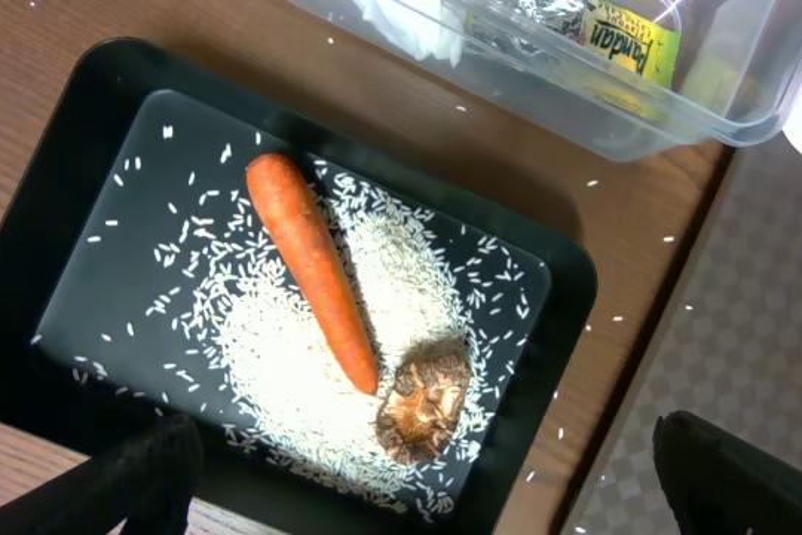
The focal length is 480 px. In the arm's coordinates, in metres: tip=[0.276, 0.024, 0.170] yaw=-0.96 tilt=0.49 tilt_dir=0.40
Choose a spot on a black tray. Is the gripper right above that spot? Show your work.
Black tray: pixel (12, 388)
Going straight down, the gripper lands at: (391, 334)
Gap right in the picture ≈ -0.190 m
Gap up in the picture ≈ -0.026 m
Picture right, in the arm's axes = (cos(yaw), sin(yaw)) = (cos(-0.96), sin(-0.96)) = (0.574, -0.819)
Picture up, in the arm's axes = (-sin(yaw), cos(yaw)) = (0.819, 0.574)
Move = gap right × picture right + gap up × picture up = -0.190 × (0.574, -0.819) + (-0.026) × (0.819, 0.574) = (-0.130, 0.141) m
New position = tip + move = (0.276, 0.024) + (-0.130, 0.141) = (0.146, 0.165) m
Distance to move = √((-0.130)² + 0.141²) = 0.192 m
Lined up (within 0.02 m)? 0.192 ≥ 0.02, so no
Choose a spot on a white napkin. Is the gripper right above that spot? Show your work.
White napkin: pixel (412, 28)
Going straight down, the gripper lands at: (391, 334)
Gap right in the picture ≈ 0.007 m
Gap up in the picture ≈ 0.157 m
Picture right, in the arm's axes = (cos(yaw), sin(yaw)) = (cos(-0.96), sin(-0.96)) = (0.574, -0.819)
Picture up, in the arm's axes = (-sin(yaw), cos(yaw)) = (0.819, 0.574)
Move = gap right × picture right + gap up × picture up = 0.007 × (0.574, -0.819) + 0.157 × (0.819, 0.574) = (0.133, 0.084) m
New position = tip + move = (0.276, 0.024) + (0.133, 0.084) = (0.409, 0.108) m
Distance to move = √(0.133² + 0.084²) = 0.157 m
Lined up (within 0.02 m)? 0.157 ≥ 0.02, so no
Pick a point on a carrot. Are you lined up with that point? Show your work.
Carrot: pixel (279, 192)
Going straight down, the gripper lands at: (391, 334)
Gap right in the picture ≈ -0.057 m
Gap up in the picture ≈ 0.074 m
Picture right, in the arm's axes = (cos(yaw), sin(yaw)) = (cos(-0.96), sin(-0.96)) = (0.574, -0.819)
Picture up, in the arm's axes = (-sin(yaw), cos(yaw)) = (0.819, 0.574)
Move = gap right × picture right + gap up × picture up = -0.057 × (0.574, -0.819) + 0.074 × (0.819, 0.574) = (0.028, 0.089) m
New position = tip + move = (0.276, 0.024) + (0.028, 0.089) = (0.304, 0.113) m
Distance to move = √(0.028² + 0.089²) = 0.093 m
Lined up (within 0.02 m)? 0.093 ≥ 0.02, so no
